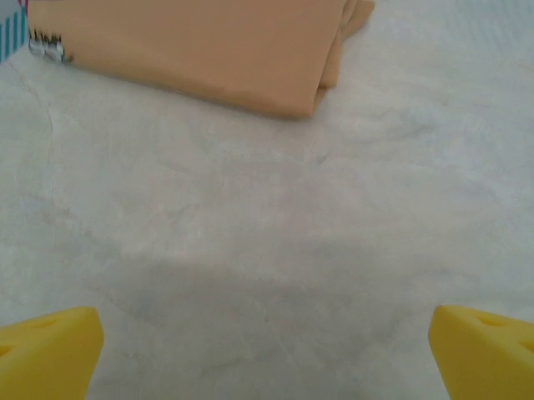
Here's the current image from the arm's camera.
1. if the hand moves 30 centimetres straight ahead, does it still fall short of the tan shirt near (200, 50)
no
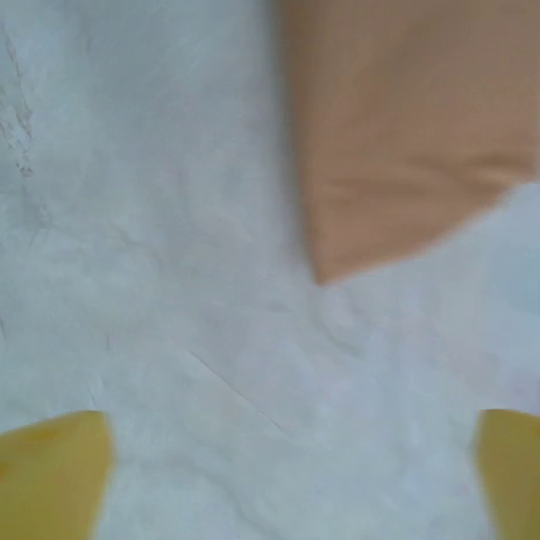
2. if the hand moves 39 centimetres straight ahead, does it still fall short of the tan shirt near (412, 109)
no
